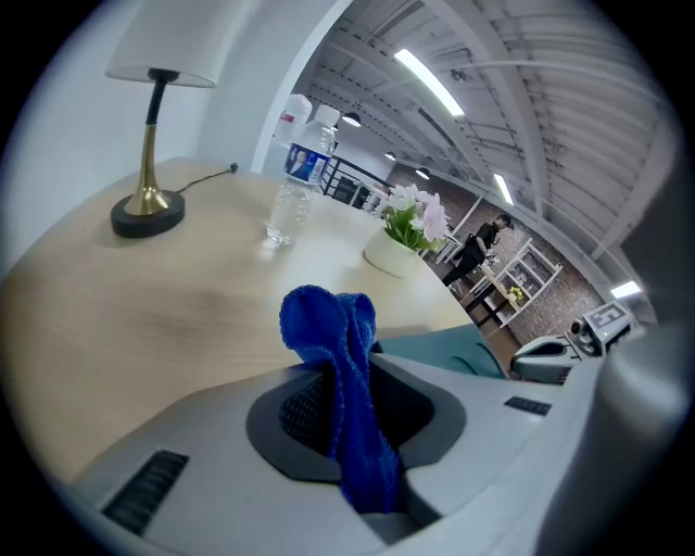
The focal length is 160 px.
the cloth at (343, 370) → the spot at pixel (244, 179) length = 59 centimeters
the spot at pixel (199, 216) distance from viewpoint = 22 centimeters
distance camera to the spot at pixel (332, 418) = 8 centimeters
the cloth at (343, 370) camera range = 8 centimeters
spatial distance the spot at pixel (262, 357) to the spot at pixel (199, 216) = 27 centimeters
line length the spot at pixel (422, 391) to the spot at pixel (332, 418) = 6 centimeters
